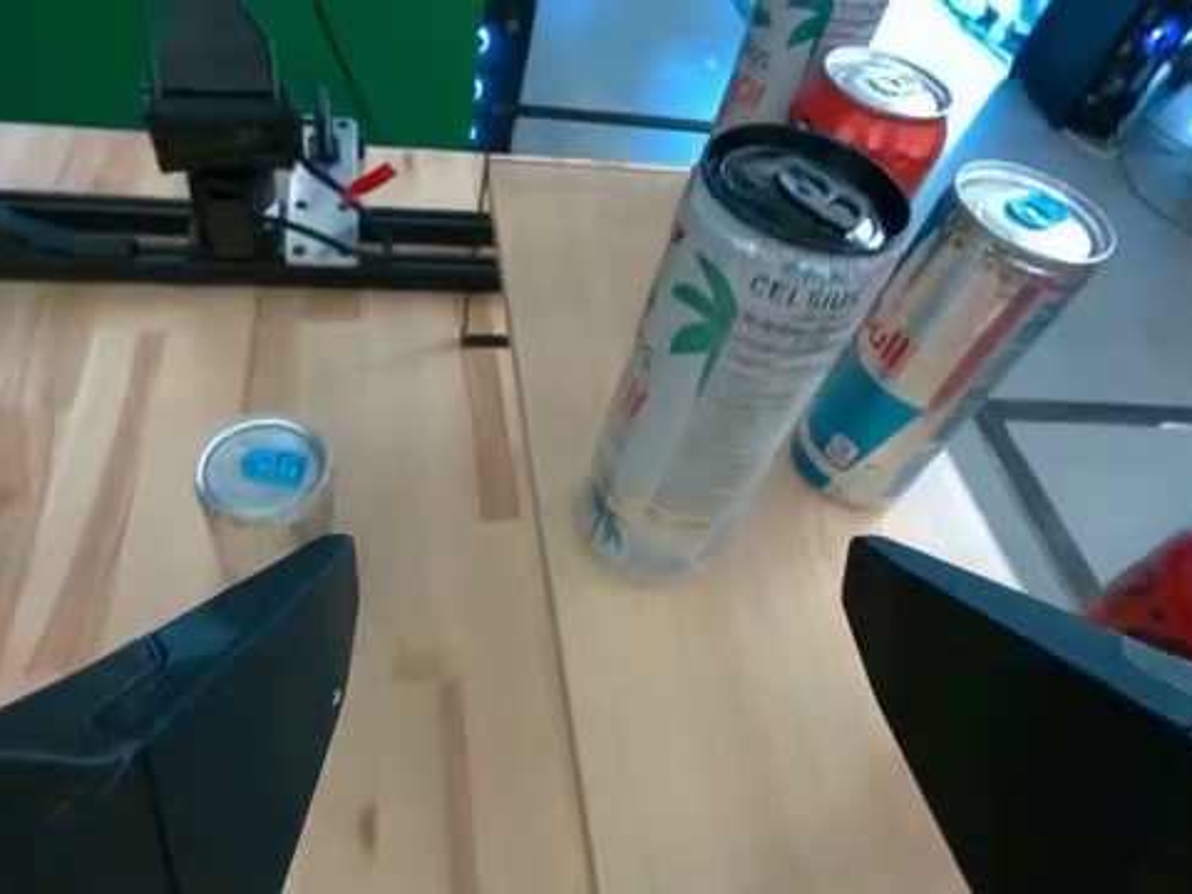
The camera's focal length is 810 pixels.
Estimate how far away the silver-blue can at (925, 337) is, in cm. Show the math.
Physical span: about 14.1 cm
Opposite edges: (802, 477), (1063, 184)
Apparent span = sqrt((1063 - 802)^2 + (477 - 184)^2) = 392 px
Depth = focal length * physical span / apparent span = 810 * 14.1 / 392 = 29.1 cm
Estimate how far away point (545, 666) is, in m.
0.43
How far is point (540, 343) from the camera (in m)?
0.38
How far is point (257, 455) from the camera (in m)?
0.32
